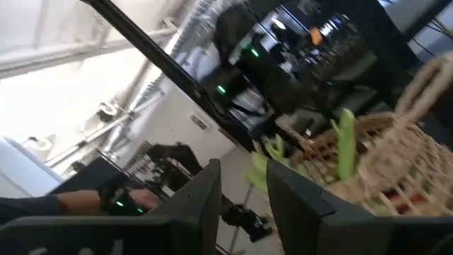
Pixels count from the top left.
In the plane perpendicular to the gripper's axis, the tool must move to align with the basket near (400, 185) by 21 centimetres to the right and 11 centimetres down.
The approach depth from the fingertips to the basket near (400, 185) is about 14 centimetres.
